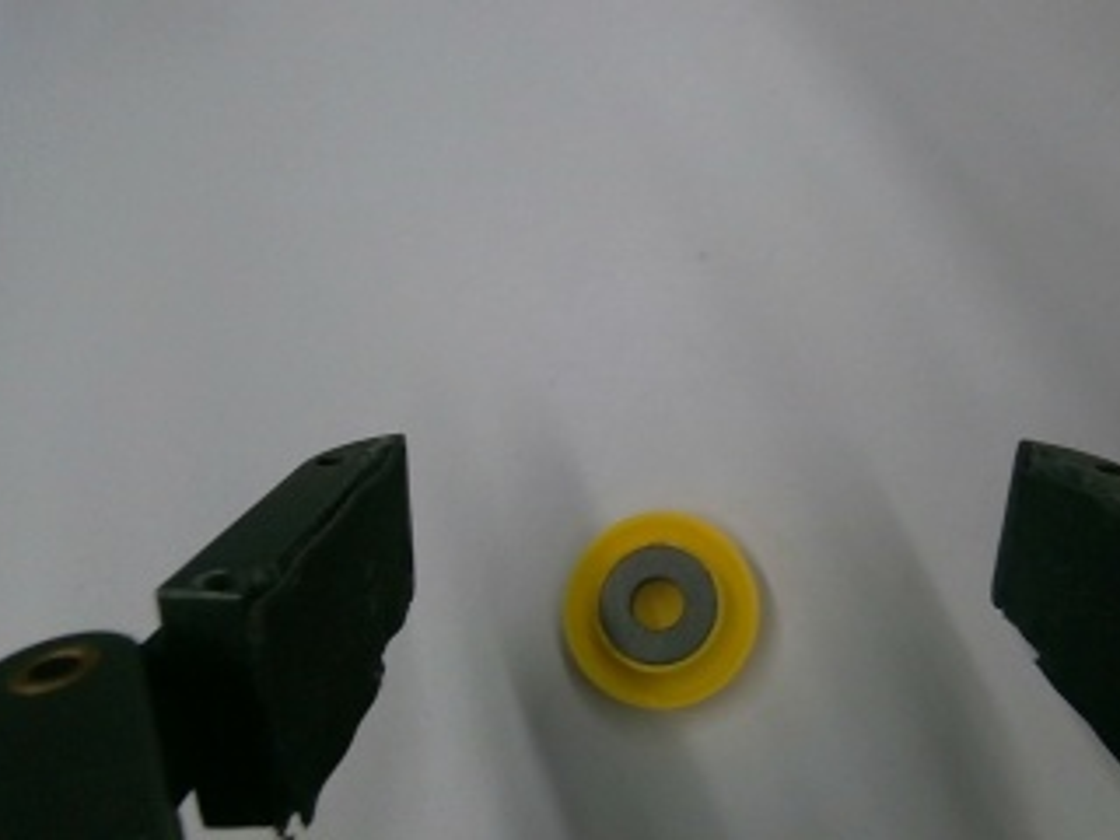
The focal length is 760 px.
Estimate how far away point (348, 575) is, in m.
0.076
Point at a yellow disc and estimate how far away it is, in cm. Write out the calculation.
Position in the image: (652, 687)
Edge pixels: (661, 512), (661, 708)
Size in the image = 708 - 512 = 196 px
Actual size ≈ 3.0 cm
Distance from the camera = focal length * actual size / size in the image = 760 * 3.0 / 196 = 11.6 cm
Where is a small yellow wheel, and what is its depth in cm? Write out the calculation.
Position in the image: (663, 589)
Edge pixels: (661, 512), (661, 708)
Size in the image = 708 - 512 = 196 px
Actual size ≈ 3.0 cm
Distance from the camera = focal length * actual size / size in the image = 760 * 3.0 / 196 = 11.6 cm
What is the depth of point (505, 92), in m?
0.175
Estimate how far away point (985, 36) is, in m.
0.164
